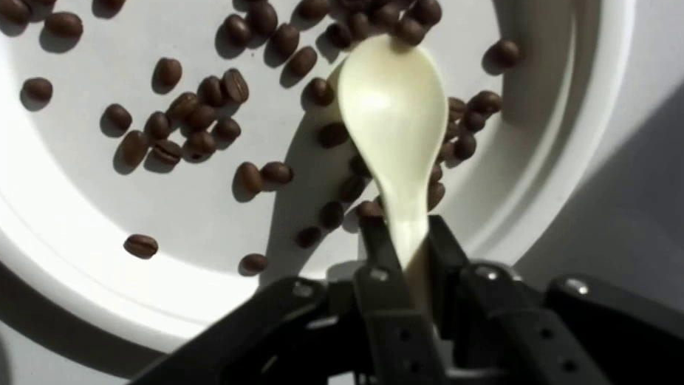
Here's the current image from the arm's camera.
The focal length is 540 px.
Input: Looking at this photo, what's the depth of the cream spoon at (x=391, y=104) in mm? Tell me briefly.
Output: The camera is 175 millimeters from the cream spoon at (x=391, y=104).
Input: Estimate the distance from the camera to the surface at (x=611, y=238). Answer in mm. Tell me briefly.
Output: Estimated at 225 millimeters.
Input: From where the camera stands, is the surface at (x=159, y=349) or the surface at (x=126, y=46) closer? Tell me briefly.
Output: Going with the surface at (x=126, y=46).
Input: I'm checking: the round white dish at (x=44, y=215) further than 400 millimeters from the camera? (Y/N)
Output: N
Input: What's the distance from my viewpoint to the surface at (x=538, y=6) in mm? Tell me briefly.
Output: Roughly 178 millimeters.
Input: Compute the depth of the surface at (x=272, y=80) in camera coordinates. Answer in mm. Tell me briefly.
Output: 179 millimeters, roughly.
